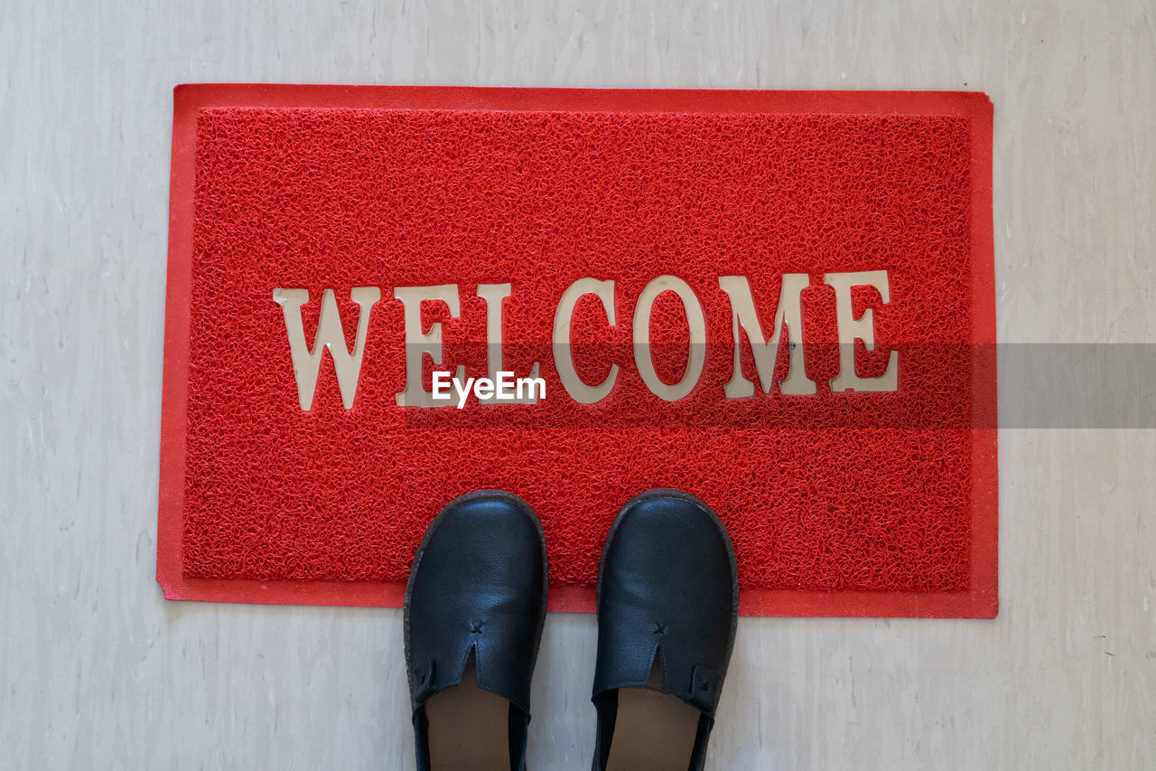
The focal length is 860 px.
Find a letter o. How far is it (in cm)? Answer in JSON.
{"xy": [694, 330], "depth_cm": 60.9}
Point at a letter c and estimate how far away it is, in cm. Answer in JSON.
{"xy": [564, 339], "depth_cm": 60.8}
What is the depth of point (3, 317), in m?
0.619
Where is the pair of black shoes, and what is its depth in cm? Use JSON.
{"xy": [508, 619], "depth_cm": 58.7}
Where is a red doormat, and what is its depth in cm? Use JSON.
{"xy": [591, 317], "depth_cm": 60.8}
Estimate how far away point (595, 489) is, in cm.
60.6
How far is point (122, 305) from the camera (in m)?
0.618
